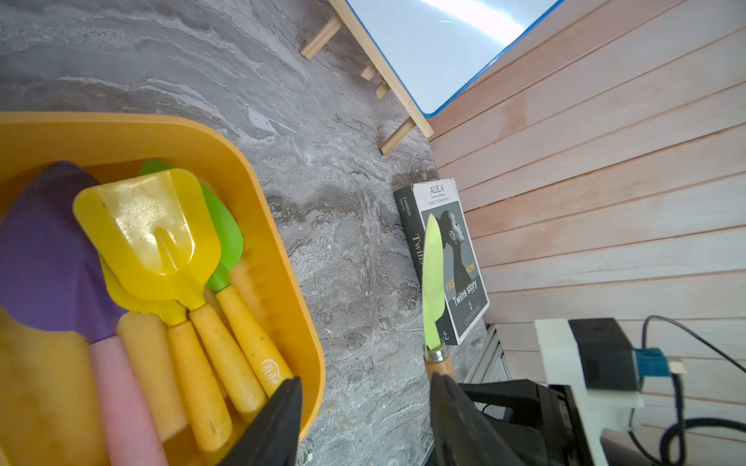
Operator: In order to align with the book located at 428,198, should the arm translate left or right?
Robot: It's right for the book located at 428,198.
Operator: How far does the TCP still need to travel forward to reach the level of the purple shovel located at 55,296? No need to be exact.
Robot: 7 centimetres more.
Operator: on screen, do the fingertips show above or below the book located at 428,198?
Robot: In the frame, the fingertips are below the book located at 428,198.
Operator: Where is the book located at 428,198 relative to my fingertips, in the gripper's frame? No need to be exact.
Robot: It's 11 centimetres to the right, 6 centimetres down and 39 centimetres forward in the gripper's frame.
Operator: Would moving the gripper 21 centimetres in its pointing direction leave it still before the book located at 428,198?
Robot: Yes
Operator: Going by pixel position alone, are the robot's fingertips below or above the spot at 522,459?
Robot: The robot's fingertips appear above the spot at 522,459 in the frame.
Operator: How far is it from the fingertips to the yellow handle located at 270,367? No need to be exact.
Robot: Distance is 16 centimetres.
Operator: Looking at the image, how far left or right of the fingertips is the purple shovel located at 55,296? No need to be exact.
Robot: I'd say 20 centimetres to the left.
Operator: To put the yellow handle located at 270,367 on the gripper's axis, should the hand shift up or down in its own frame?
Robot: It's down in the gripper's frame.
